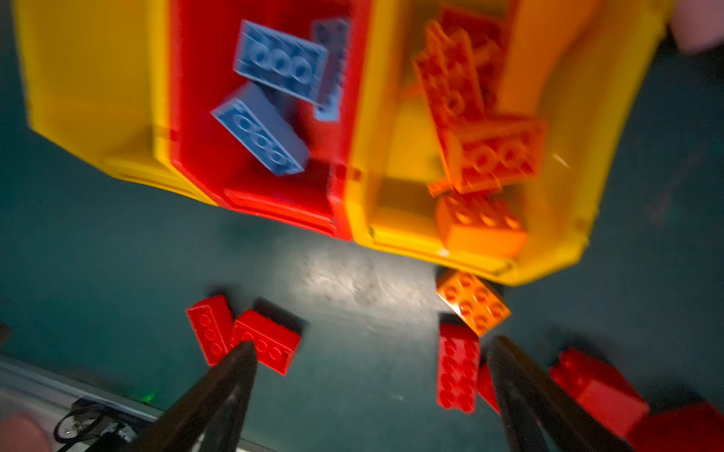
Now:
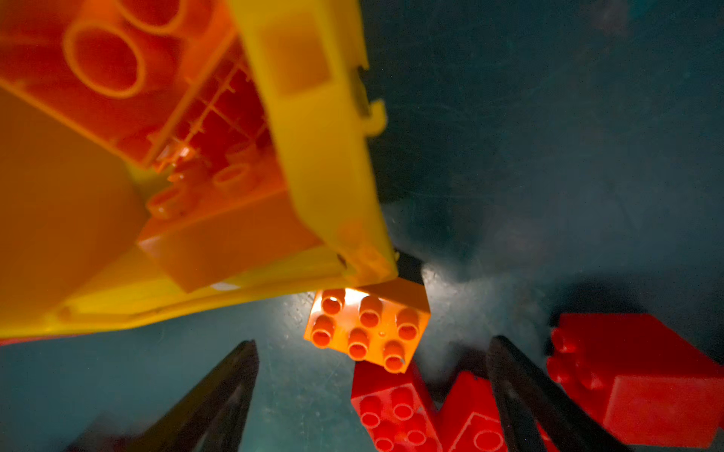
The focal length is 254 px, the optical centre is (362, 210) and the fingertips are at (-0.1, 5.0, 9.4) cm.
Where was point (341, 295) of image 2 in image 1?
[472, 280]
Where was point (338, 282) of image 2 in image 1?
[490, 274]
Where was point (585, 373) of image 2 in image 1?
[574, 375]
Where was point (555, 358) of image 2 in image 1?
[557, 367]
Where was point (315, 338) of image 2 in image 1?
[446, 295]
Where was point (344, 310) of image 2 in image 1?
[467, 288]
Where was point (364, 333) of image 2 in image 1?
[470, 304]
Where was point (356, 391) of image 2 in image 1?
[443, 333]
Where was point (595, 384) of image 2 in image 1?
[579, 381]
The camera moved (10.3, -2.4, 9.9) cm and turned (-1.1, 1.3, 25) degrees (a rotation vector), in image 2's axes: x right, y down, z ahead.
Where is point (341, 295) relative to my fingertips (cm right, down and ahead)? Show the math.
Same point in image 1: (472, 280)
Lens distortion: small
With the camera's turn undone = (472, 280) rotated by (1.1, -1.3, -25) degrees = (483, 223)
Shift in x = 483 - 341 = 142 px
Pixels from centre = 483 - 362 = 121 px
Depth = (focal length * move right - pixels from centre * move ahead) / shift = (254 * 10.3 - 121 * 9.9) / 142 = (2616.2 - 1197.9) / 142 = 1418.3 / 142 = 10.0 cm
Right of the camera ≈ -0.8 cm
Down from the camera ≈ 3.1 cm
From the fingertips = (right, down, depth) - fingertips = (-0.8, 3.1, 10.0) - (-0.1, 5.0, 9.4) = (-0.7, -1.9, 0.6) cm
Between the fingers? maybe
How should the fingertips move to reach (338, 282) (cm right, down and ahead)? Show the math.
Same point in image 1: (490, 274)
Lens distortion: small
With the camera's turn undone = (490, 274) rotated by (1.1, -1.3, -25) degrees = (496, 210)
Shift in x = 496 - 338 = 158 px
Pixels from centre = 496 - 362 = 134 px
Depth = (focal length * move right - pixels from centre * move ahead) / shift = (254 * 10.3 - 134 * 9.9) / 158 = (2616.2 - 1326.6) / 158 = 1289.6 / 158 = 8.2 cm
Right of the camera = (x - centre x) * depth / focal length = (338 - 362) * 8.2 / 254 = -0.8 cm
Down from the camera = (y - centre y) * depth / focal length = (282 - 210) * 8.2 / 254 = 2.3 cm
From the fingertips = (right, down, depth) - fingertips = (-0.8, 2.3, 8.2) - (-0.1, 5.0, 9.4) = (-0.7, -2.7, -1.2) cm
Between the fingers? no
